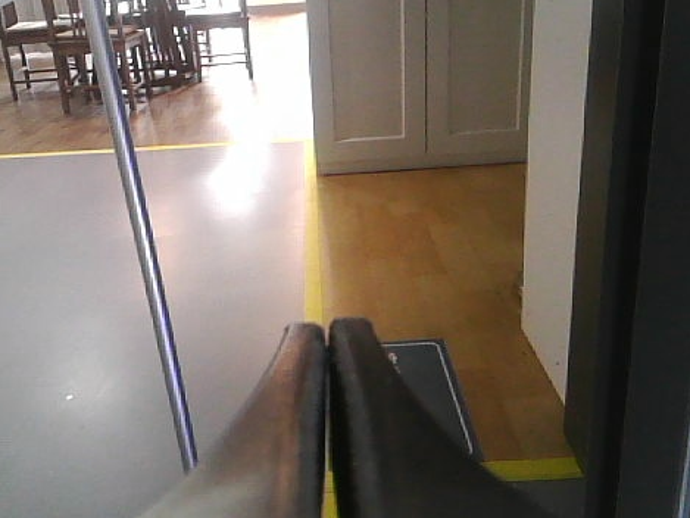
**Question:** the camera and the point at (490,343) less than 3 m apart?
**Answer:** Yep.

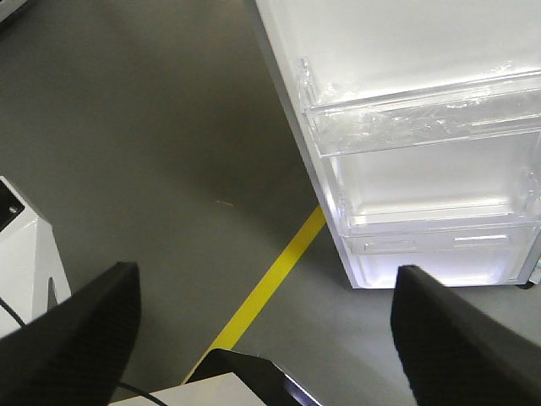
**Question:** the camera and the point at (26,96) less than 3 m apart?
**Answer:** Yep.

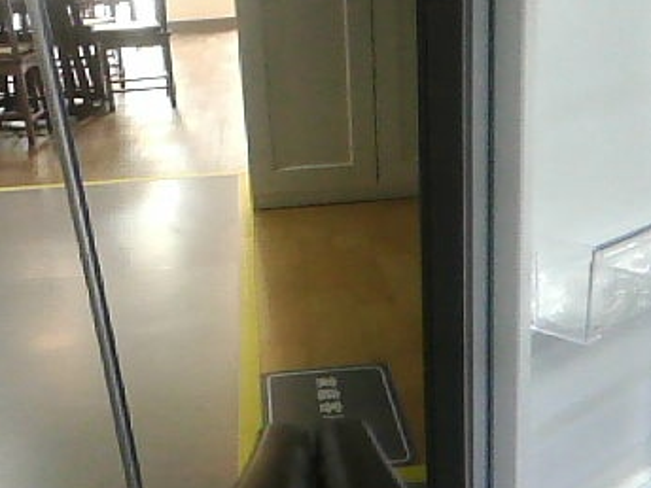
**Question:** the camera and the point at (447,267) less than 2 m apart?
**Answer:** Yep.

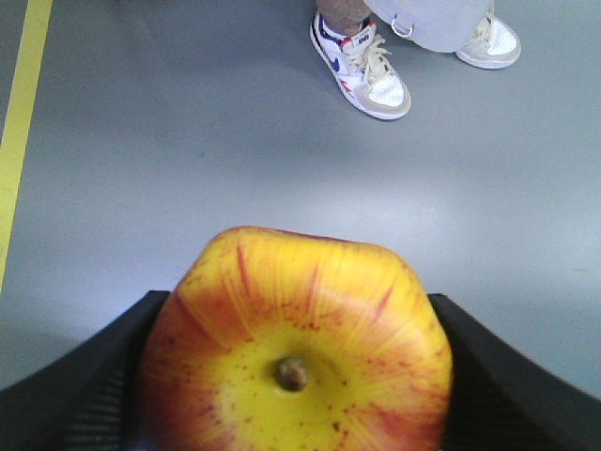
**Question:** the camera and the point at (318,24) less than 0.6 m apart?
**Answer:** Nope.

